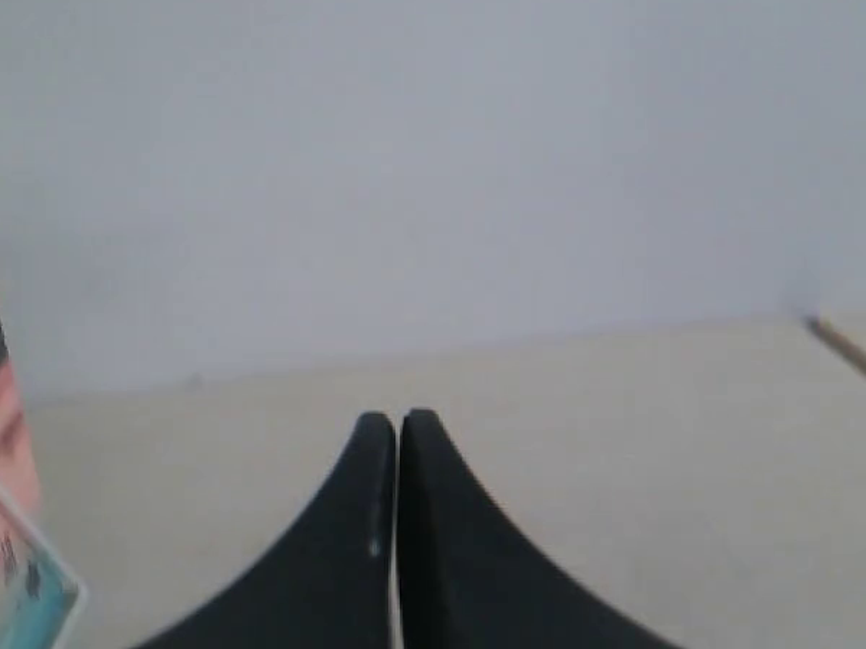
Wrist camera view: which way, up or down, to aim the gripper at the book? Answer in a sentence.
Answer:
In the camera picture, the jaws need to travel toward the book by going down.
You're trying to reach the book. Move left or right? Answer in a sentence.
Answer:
From the hand's current position, the book is to the left.
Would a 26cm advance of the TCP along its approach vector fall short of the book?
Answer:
No.
